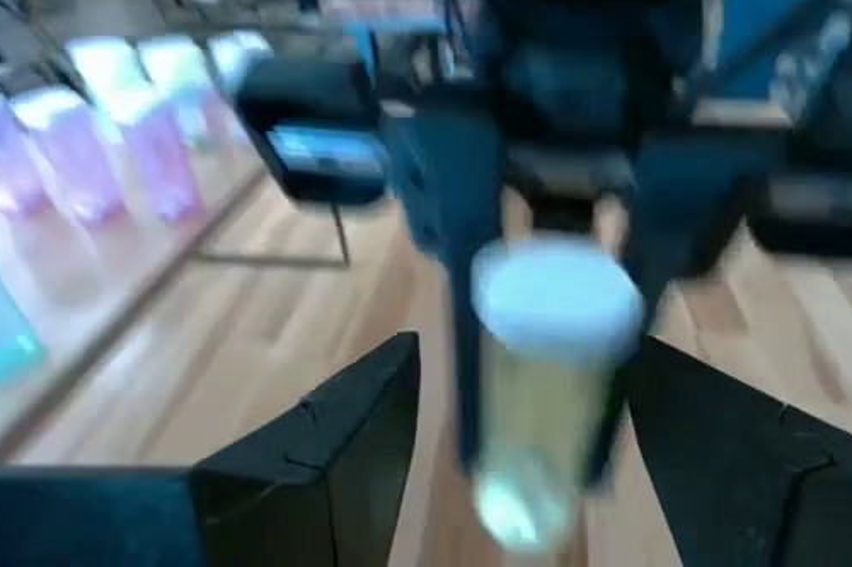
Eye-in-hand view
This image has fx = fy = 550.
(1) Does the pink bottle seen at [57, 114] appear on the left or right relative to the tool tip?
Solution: To line up with the pink bottle seen at [57, 114], the gripper must shift left.
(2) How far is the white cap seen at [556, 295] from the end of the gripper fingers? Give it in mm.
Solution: Measured at the fingertips, my distance to the white cap seen at [556, 295] is 22 millimetres.
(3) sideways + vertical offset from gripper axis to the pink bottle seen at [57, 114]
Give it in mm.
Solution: To line the gripper up with the pink bottle seen at [57, 114] in its own frame, it should move 205 millimetres left and 35 millimetres up.
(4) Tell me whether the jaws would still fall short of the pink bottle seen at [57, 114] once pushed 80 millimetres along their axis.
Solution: yes
